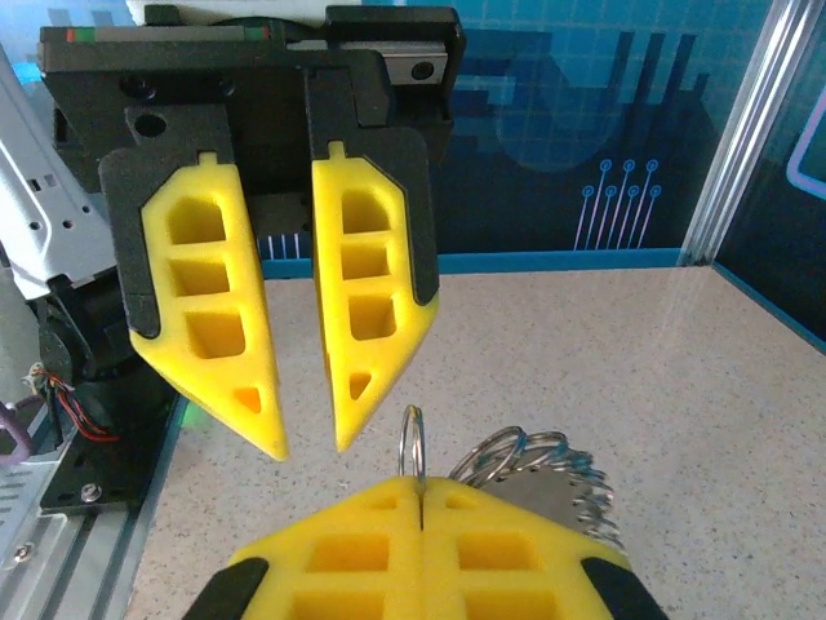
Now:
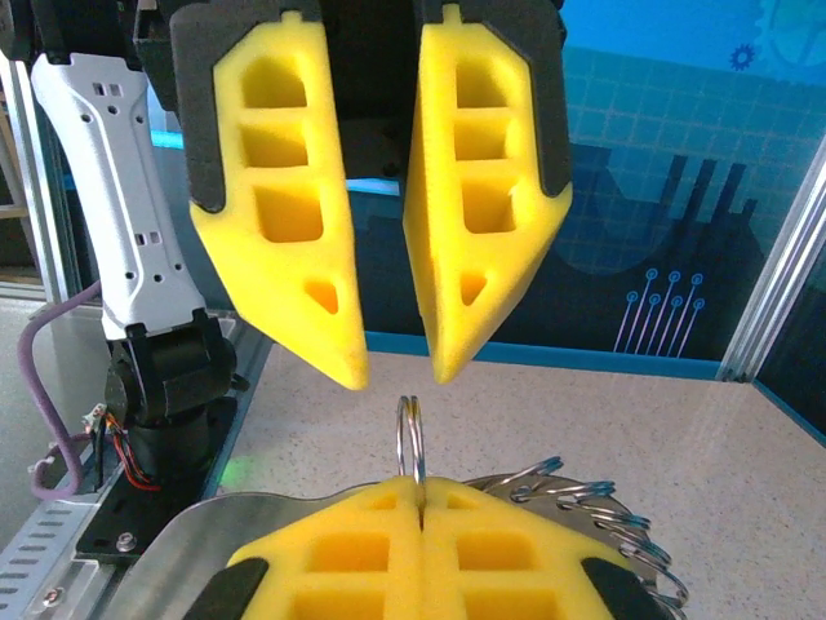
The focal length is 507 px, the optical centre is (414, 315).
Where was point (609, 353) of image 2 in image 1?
[569, 251]
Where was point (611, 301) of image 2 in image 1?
[567, 198]
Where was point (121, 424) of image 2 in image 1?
[68, 381]
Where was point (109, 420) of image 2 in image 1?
[52, 379]
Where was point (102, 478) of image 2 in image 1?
[61, 435]
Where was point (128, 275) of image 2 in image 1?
[32, 226]
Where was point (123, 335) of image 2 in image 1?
[45, 290]
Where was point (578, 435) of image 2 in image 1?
[539, 336]
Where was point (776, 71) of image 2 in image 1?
out of view
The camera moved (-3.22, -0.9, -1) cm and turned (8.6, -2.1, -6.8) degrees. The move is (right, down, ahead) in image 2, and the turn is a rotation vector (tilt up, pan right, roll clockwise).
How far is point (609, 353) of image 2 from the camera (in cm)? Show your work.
In image 1: (569, 251)
Lens distortion: small
With the camera's turn undone = (569, 251) rotated by (-8.6, 2.1, 6.8) degrees = (591, 347)
Parallax in x = 591 - 609 = -18 px
Pixels from centre = 591 - 414 = 177 px
Depth = (focal length * move right - pixels from centre * move ahead) / parallax = (507 * (-3.22) - 177 * (-1)) / (-18) = (-1632.54 - (-177)) / (-18) = -1455.54 / (-18) = 80.9 cm
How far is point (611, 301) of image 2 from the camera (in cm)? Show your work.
In image 1: (567, 198)
Lens distortion: small
With the camera's turn undone = (567, 198) rotated by (-8.6, 2.1, 6.8) degrees = (592, 295)
Parallax in x = 592 - 611 = -19 px
Pixels from centre = 592 - 414 = 178 px
Depth = (focal length * move right - pixels from centre * move ahead) / parallax = (507 * (-3.22) - 178 * (-1)) / (-19) = (-1632.54 - (-178)) / (-19) = -1454.54 / (-19) = 76.6 cm
